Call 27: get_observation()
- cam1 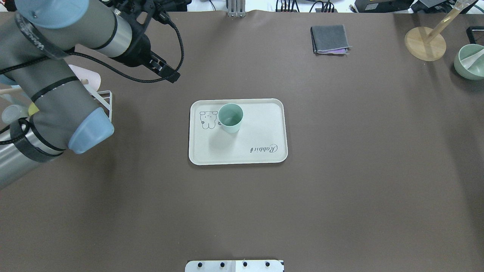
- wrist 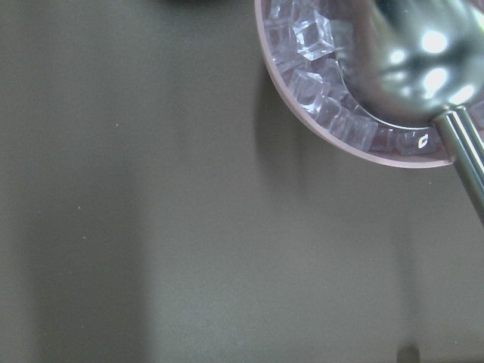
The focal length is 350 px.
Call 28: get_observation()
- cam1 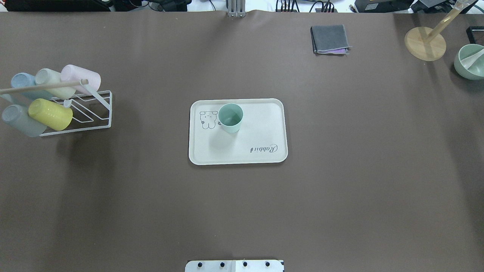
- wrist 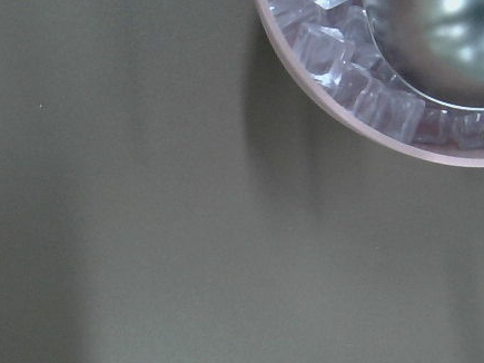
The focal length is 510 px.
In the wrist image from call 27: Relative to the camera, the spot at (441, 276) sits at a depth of 32 cm.
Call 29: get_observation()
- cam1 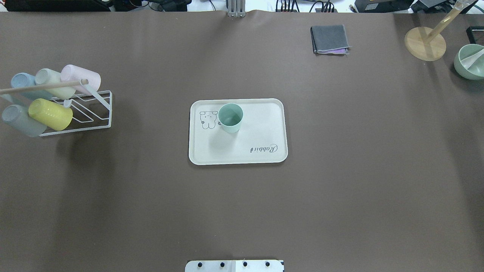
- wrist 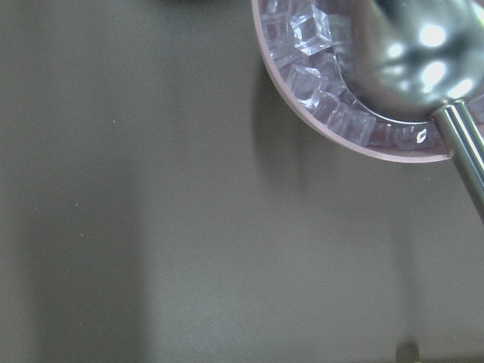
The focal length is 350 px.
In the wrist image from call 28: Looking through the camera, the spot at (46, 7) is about 29 cm away.
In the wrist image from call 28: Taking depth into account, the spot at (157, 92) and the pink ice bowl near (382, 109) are 13 cm apart.
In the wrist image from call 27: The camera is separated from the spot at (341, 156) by 31 cm.
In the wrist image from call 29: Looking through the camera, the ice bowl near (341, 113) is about 24 cm away.
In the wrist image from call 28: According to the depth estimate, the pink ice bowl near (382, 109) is 24 cm from the camera.
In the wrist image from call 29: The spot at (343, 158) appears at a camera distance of 31 cm.
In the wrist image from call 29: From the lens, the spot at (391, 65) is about 21 cm away.
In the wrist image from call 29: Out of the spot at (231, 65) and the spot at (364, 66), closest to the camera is the spot at (364, 66).
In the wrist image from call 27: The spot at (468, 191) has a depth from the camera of 20 cm.
